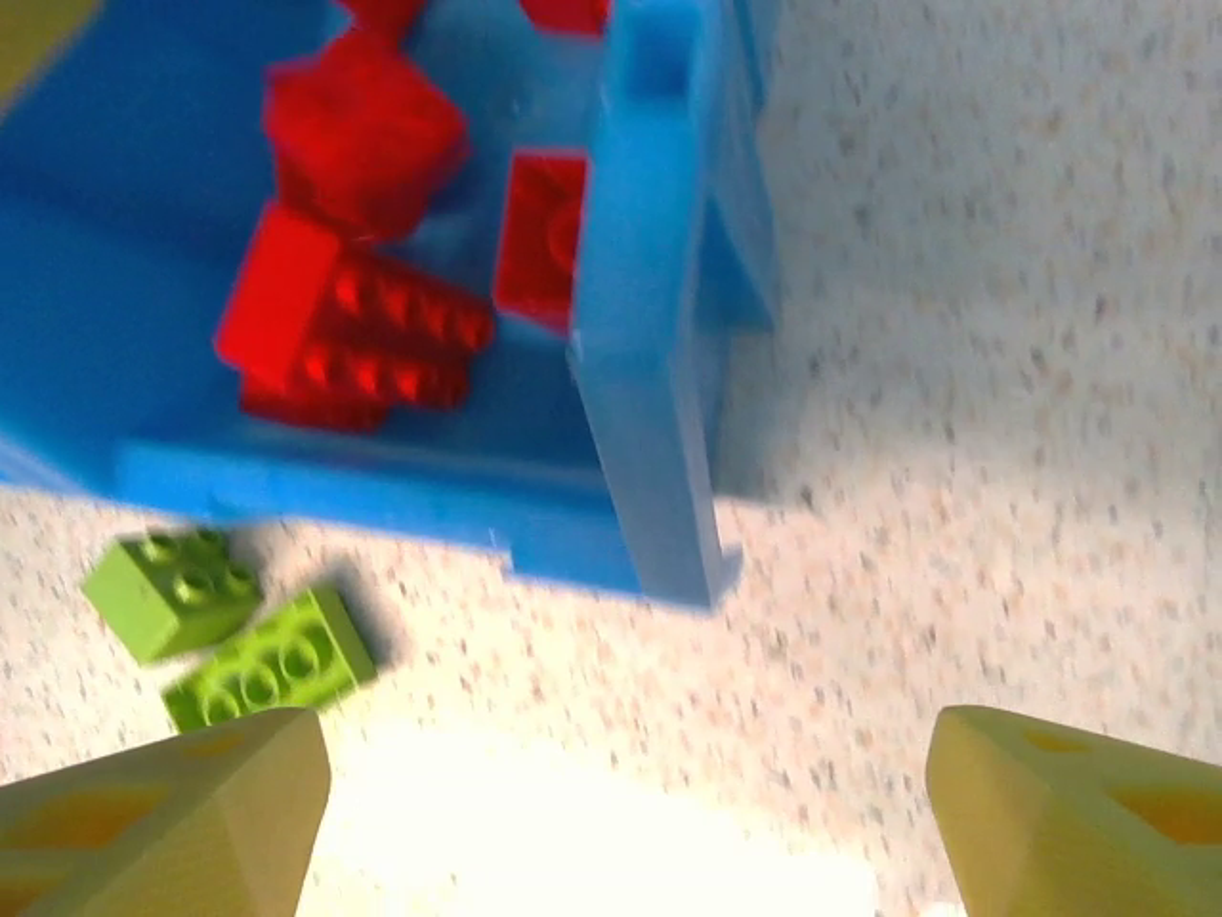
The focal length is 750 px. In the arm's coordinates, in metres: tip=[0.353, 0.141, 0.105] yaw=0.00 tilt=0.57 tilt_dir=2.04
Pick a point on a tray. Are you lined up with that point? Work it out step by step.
Tray: at (650, 383)
Going straight down, the gripper lands at: (731, 624)
Gap right in the picture ~ 0.007 m, after correcting for the viewing angle (in raw pixels, the point is left of the landing spot)
Gap up in the picture ~ 0.042 m
Picture right, in the arm's axes = (cos(yaw), sin(yaw)) = (cos(0.00), sin(0.00)) = (1.000, 0.000)
Picture up, in the arm's axes = (-sin(yaw), cos(yaw)) = (0.000, 1.000)
Move = gap right * picture right + gap up * picture up = 0.007 * (1.000, 0.000) + 0.042 * (0.000, 1.000) = (0.007, 0.042) m
Target = tip + move = (0.353, 0.141) + (0.007, 0.042) = (0.360, 0.183) m
Length of the move = sqrt(0.007**2 + 0.042**2) = 0.043 m
Lined up (within 0.02 m)? 0.043 >= 0.02, so no
